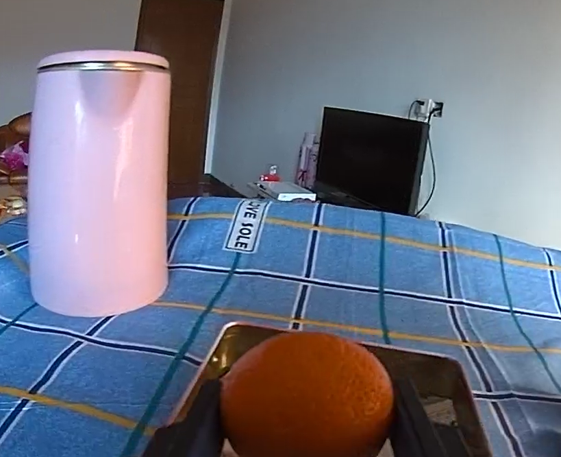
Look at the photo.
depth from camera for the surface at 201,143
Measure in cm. Approx. 448.4cm.
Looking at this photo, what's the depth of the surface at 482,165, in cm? Approx. 154.8cm.
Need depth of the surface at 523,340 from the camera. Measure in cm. Approx. 35.4cm.
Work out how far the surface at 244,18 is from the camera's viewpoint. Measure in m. Approx. 3.741m.
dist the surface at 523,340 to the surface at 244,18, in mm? Approx. 4067mm.
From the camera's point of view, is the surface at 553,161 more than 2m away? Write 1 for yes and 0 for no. 0
